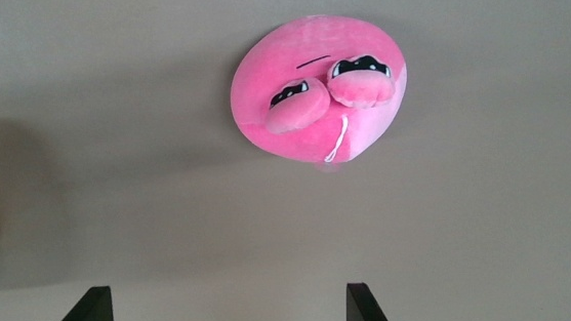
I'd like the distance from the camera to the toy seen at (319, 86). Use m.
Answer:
Depth: 0.335 m.
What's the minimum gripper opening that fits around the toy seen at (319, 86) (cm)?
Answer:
Approximately 17.1 cm.
